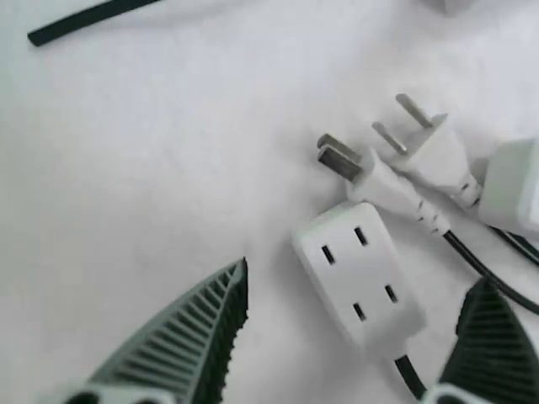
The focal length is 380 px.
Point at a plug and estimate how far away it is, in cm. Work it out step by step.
Location: (345, 250)
Edge pixels: (325, 304), (398, 264)
Apparent size = √((398 - 325)² + (304 - 264)²) = 83 px
Actual size ≈ 2.9 cm
Distance from the camera = focal length · actual size / apparent size = 380 · 2.9 / 83 = 13.3 cm
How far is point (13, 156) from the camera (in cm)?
13.9
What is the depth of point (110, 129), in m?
0.140
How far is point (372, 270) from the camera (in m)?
0.131
